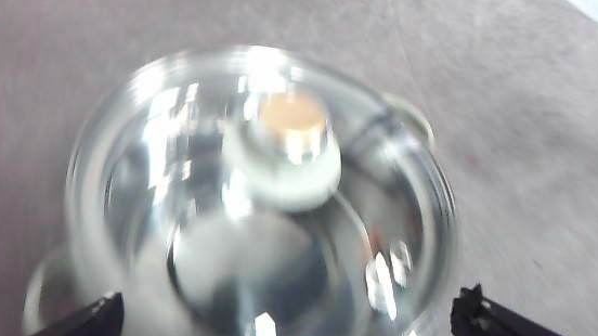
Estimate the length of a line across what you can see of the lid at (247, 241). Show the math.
Real size ≈ 22.9 cm
Opposite edges: (68, 183), (433, 301)
Size in pixels = √((433 − 68)² + (301 − 183)²) = 384 px
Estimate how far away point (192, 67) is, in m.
0.356
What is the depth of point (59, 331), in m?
0.105
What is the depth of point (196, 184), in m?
0.394
